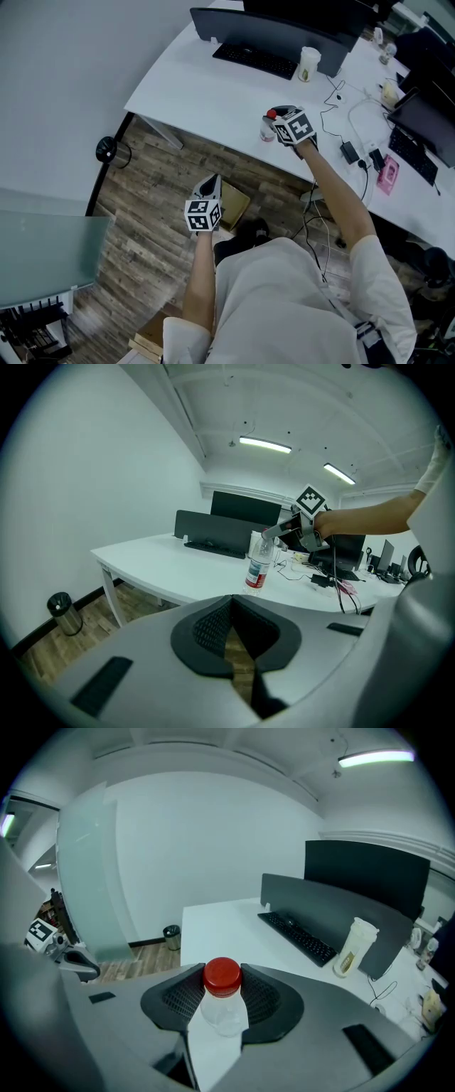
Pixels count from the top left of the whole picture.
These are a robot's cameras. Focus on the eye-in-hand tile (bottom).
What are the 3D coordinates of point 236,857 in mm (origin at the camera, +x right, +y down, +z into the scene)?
(149, -773, 1459)

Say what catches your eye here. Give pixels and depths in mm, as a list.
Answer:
- bottle (222, 978): 91 mm

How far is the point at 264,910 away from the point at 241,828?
4.288 ft

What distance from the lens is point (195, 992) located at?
0.271 ft

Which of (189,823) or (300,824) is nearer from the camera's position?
(189,823)

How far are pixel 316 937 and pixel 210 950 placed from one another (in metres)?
0.48

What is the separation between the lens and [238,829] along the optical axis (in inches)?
52.16

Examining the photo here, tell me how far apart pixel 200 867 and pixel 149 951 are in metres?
1.44

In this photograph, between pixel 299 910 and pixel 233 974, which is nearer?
pixel 233 974

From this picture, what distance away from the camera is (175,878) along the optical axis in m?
1.32

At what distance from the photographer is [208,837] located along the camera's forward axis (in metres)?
1.25

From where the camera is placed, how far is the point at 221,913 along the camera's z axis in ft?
2.43

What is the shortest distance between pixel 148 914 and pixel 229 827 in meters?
1.67

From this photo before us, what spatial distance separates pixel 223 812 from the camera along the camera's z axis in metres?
1.18

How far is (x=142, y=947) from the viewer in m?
1.43

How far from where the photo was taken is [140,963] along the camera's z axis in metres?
1.14

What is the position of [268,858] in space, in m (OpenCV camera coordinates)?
(0.702, -0.855, 1.627)

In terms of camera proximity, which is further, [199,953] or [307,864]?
[307,864]
